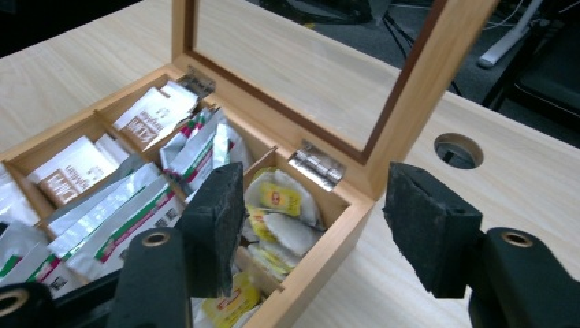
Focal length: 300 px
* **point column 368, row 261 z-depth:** 24.4 centimetres
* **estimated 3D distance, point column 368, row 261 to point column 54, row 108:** 39.3 centimetres
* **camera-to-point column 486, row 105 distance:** 85.5 centimetres
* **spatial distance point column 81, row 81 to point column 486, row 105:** 96.6 centimetres
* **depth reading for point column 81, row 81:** 38.3 centimetres
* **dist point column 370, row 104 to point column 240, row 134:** 10.4 centimetres
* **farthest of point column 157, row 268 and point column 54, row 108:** point column 54, row 108
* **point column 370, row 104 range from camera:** 19.1 centimetres
